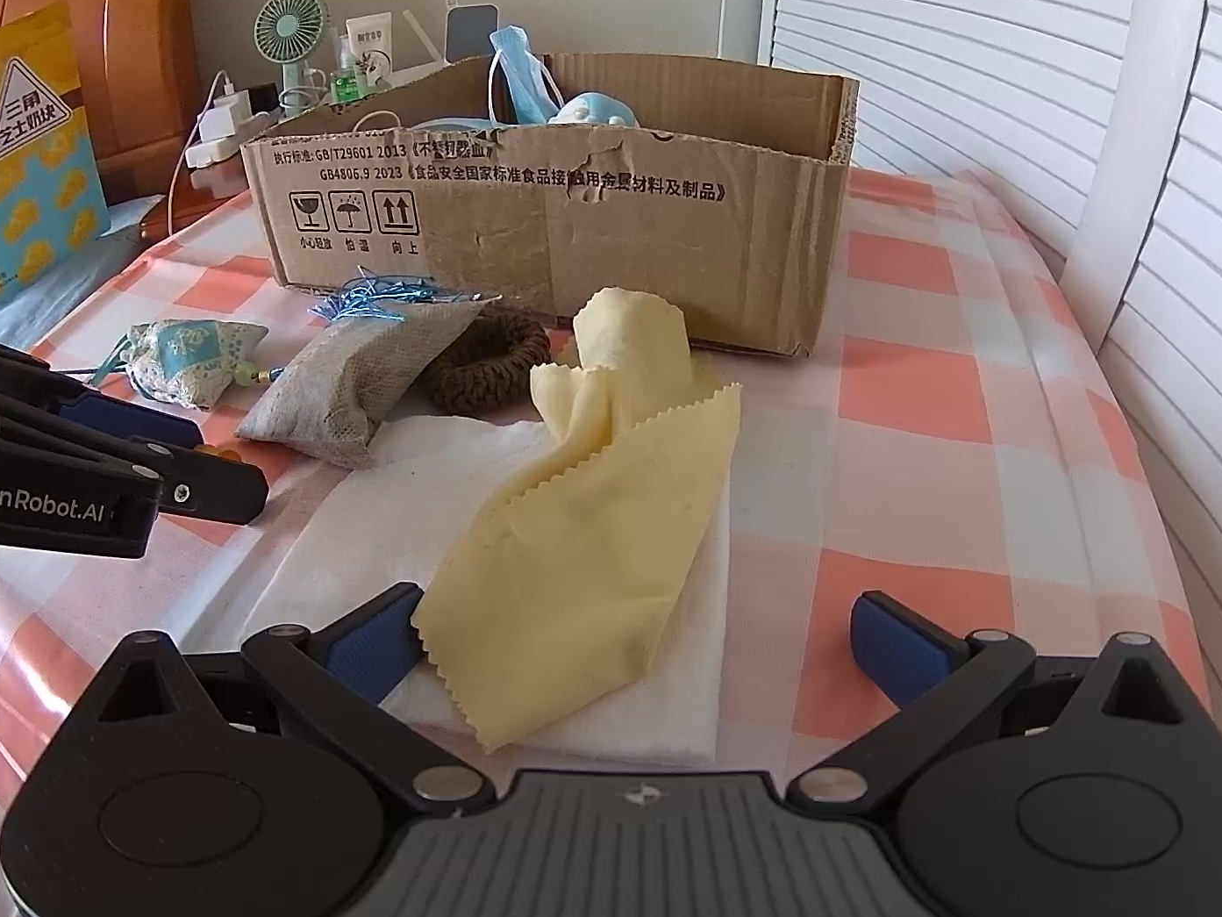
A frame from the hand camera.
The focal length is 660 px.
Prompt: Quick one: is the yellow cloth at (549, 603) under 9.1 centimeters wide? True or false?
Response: true

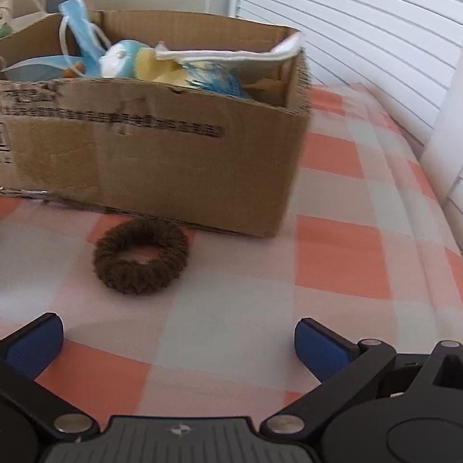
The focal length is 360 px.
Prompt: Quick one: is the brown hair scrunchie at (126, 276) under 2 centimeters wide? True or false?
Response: false

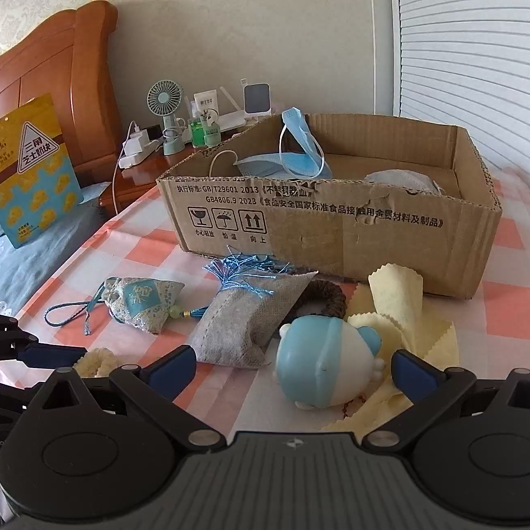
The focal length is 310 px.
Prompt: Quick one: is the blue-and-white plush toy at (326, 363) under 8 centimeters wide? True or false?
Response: true

